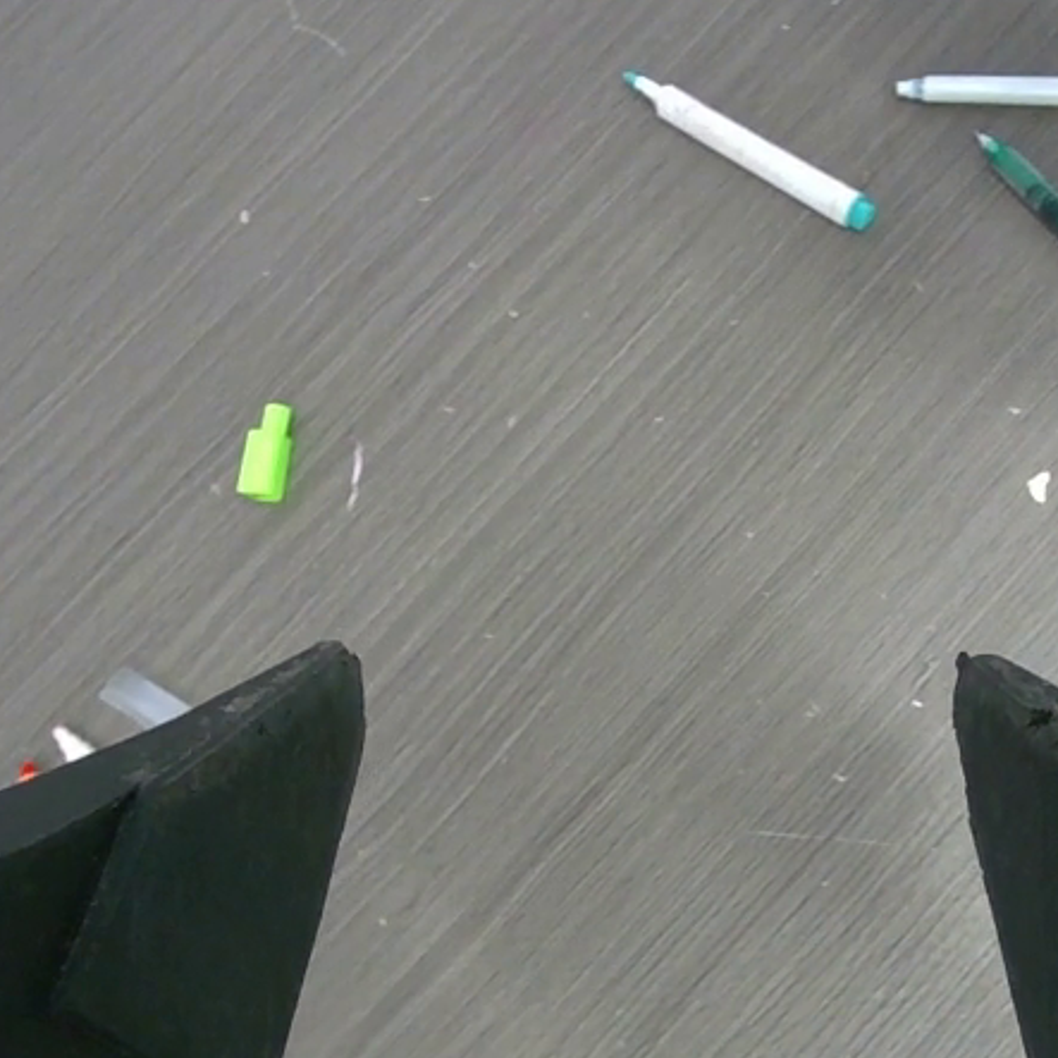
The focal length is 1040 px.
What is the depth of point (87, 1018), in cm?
7.9
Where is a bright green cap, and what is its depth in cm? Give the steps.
Pixel: (266, 452)
Opposite edges: (259, 503), (278, 402)
Span in the image = √((278 − 259)² + (503 − 402)²) = 103 px
Physical span ≈ 3.8 cm
Distance from the camera = focal length × physical span ÷ span in the image = 1040 × 3.8 ÷ 103 = 38.4 cm
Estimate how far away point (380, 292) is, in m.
0.393
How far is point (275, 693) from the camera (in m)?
0.118
